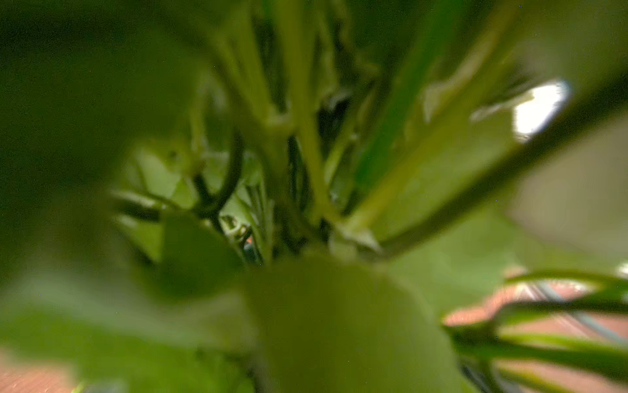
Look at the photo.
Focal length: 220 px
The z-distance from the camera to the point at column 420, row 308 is 6.8 cm.
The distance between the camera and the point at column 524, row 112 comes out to 10.7 cm.
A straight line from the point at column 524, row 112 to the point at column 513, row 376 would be 12.4 cm long.
